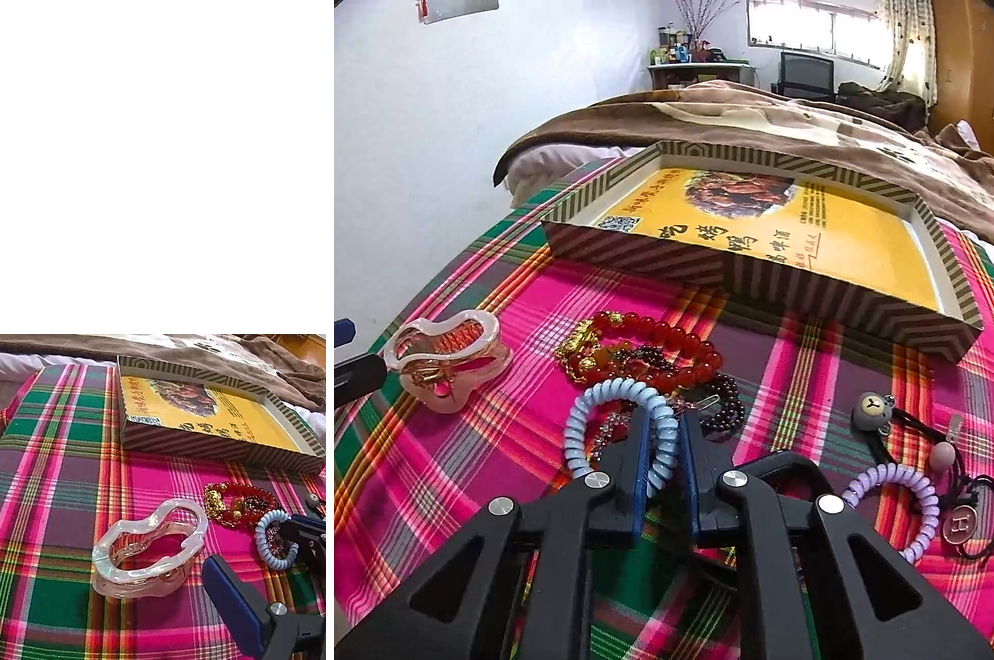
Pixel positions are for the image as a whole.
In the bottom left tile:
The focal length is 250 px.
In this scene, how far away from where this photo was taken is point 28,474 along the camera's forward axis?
0.192 m

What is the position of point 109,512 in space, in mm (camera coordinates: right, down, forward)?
(-42, 13, 192)

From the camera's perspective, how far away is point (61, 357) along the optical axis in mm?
486

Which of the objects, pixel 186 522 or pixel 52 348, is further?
pixel 52 348

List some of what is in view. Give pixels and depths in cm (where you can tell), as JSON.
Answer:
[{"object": "wavy clear glass dish", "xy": [148, 557]}, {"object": "blue tie", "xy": [270, 545]}, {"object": "brown blanket", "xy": [104, 334], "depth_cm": 71.6}]

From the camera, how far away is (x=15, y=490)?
0.178 m

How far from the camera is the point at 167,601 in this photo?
15.7cm

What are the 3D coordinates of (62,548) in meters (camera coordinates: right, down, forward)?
(-0.069, 0.037, 0.159)

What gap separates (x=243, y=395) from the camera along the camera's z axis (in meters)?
0.460

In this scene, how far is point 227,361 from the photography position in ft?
2.918

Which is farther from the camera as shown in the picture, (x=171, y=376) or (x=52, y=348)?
(x=52, y=348)

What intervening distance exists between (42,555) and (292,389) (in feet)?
3.866

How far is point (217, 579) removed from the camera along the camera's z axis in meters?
0.105

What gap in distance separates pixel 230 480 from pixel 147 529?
14.7 cm

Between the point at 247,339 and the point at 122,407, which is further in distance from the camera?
the point at 247,339

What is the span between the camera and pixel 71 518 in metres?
0.179

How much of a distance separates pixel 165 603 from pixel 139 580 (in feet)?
0.135

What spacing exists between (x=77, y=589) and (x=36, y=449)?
148 mm
